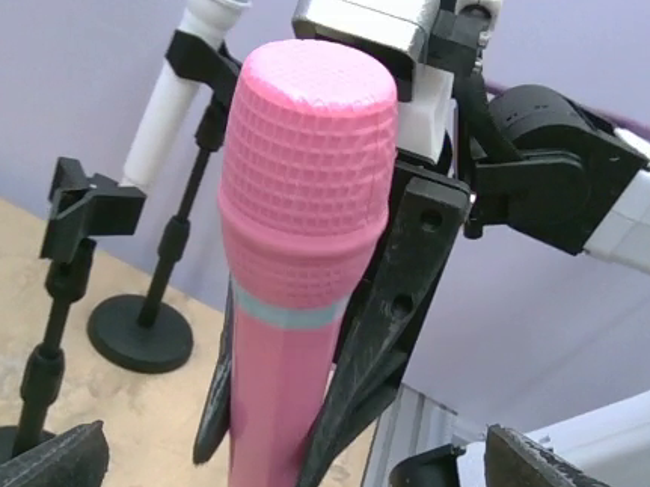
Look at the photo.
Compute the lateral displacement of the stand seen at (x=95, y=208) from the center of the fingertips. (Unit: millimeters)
Should be 114 mm left.
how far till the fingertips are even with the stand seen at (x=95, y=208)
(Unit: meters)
That'd be 0.195 m.
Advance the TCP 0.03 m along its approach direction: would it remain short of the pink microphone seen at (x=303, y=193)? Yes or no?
yes
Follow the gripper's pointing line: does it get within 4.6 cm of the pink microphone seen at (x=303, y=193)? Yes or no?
yes
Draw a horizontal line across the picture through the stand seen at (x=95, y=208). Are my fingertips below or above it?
In the picture, the fingertips are below the stand seen at (x=95, y=208).
